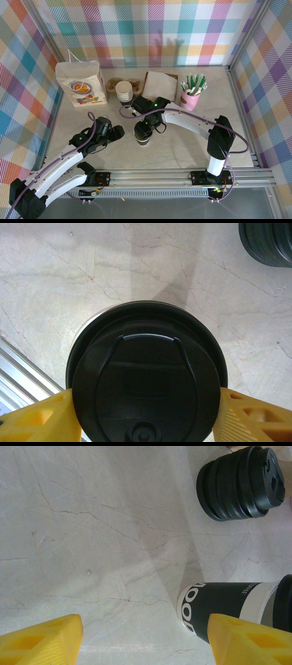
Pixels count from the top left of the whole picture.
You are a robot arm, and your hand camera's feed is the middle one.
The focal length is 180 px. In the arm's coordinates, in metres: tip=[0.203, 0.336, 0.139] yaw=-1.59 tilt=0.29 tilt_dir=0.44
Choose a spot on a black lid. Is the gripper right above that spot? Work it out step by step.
Black lid: pixel (146, 378)
Going straight down, the gripper lands at: (146, 400)
Error right in the picture ~ 0.001 m
Error up in the picture ~ 0.016 m
Picture right, in the arm's axes = (cos(yaw), sin(yaw)) = (cos(-1.59), sin(-1.59)) = (-0.019, -1.000)
Picture up, in the arm's axes = (-sin(yaw), cos(yaw)) = (1.000, -0.019)
Move = error right * picture right + error up * picture up = 0.001 * (-0.019, -1.000) + 0.016 * (1.000, -0.019) = (0.016, -0.001) m
Target = tip + move = (0.203, 0.336) + (0.016, -0.001) = (0.219, 0.335) m
Length of the move = sqrt(0.016**2 + (-0.001)**2) = 0.016 m
Lined up (within 0.02 m)? 0.016 < 0.02, so yes
